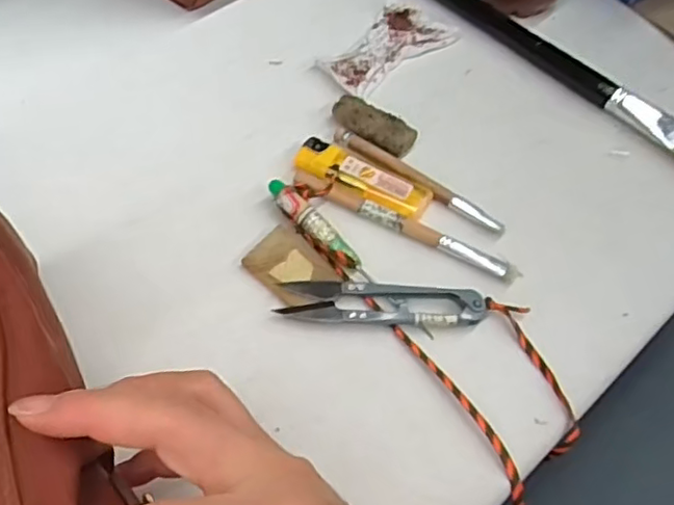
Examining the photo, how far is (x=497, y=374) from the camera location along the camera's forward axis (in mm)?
321

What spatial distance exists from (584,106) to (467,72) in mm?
76

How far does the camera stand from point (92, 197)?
353 mm

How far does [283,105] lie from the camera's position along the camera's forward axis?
1.317ft

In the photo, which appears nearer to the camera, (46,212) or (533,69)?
(46,212)

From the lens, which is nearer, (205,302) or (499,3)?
(205,302)

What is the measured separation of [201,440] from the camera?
0.20 metres

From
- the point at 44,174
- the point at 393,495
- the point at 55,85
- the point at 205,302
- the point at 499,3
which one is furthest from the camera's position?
the point at 499,3

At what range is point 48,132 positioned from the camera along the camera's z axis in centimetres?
37.9

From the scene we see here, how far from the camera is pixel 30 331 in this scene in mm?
211

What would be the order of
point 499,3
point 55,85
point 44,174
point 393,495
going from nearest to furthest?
point 393,495 < point 44,174 < point 55,85 < point 499,3

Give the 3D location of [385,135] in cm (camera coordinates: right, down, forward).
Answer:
(2.8, -6.8, 37.8)

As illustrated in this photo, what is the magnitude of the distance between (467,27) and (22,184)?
30.4cm

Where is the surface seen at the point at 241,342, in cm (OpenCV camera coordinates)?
(-4.7, 4.4, 31.1)

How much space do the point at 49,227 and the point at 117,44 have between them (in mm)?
156

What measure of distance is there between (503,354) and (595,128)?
17.4cm

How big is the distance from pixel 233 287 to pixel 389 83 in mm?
176

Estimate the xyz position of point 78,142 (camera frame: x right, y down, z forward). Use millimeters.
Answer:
(-156, -66, 377)

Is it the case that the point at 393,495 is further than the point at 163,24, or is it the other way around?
the point at 163,24

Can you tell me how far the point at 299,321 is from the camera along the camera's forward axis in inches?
12.49

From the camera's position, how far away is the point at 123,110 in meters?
0.40

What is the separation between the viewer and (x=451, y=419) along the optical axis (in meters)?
0.30

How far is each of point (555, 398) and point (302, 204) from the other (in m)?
0.16
